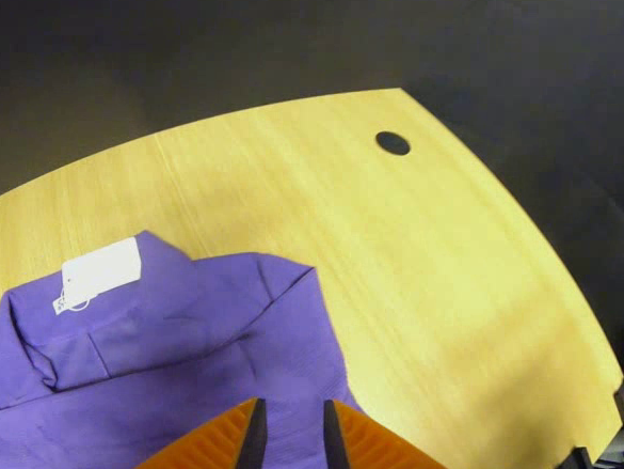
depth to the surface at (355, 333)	32.3 centimeters
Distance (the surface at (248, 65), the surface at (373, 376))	40.7 centimeters
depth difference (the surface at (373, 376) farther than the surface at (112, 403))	6.7 centimeters
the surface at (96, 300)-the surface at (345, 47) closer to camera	the surface at (96, 300)
